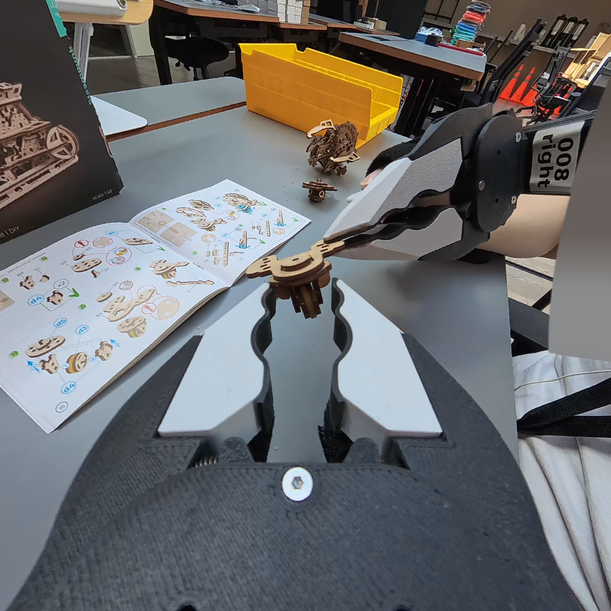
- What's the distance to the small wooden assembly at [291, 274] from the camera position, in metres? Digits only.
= 0.121
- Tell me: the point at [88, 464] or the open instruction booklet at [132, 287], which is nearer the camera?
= point at [88, 464]
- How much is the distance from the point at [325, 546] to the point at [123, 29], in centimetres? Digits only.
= 539.8
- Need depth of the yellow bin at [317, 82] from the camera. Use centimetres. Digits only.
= 46.2
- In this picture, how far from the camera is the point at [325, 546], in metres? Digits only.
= 0.042
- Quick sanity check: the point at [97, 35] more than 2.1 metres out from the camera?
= Yes
